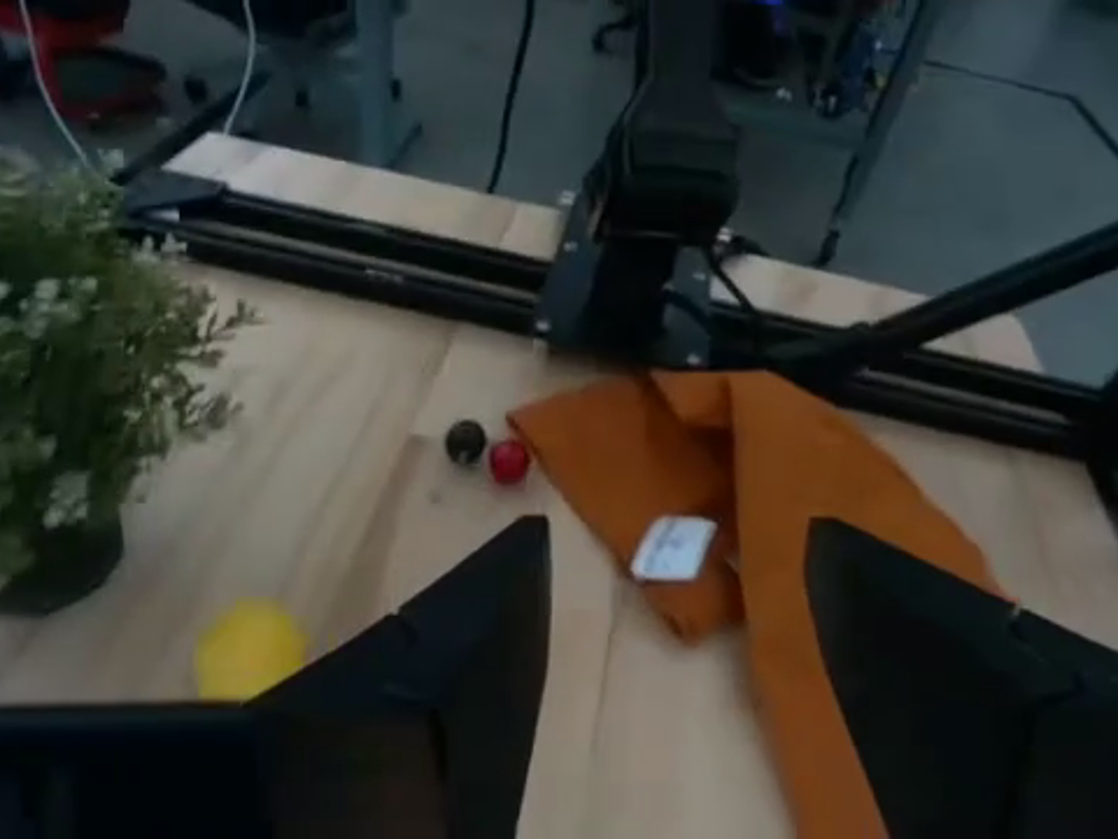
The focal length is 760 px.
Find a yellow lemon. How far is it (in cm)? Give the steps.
Pixel: (252, 644)
Edge pixels: (199, 651), (303, 651)
Size in pixels = 303 - 199 = 104 px
Actual size ≈ 4.2 cm
Depth = focal length · actual size / size in pixels = 760 · 4.2 / 104 = 30.7 cm
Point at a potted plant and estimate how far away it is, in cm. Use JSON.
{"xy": [40, 339], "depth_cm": 23.6}
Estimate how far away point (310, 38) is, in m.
2.295
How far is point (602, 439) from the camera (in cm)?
48.4
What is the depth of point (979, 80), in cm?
403.5
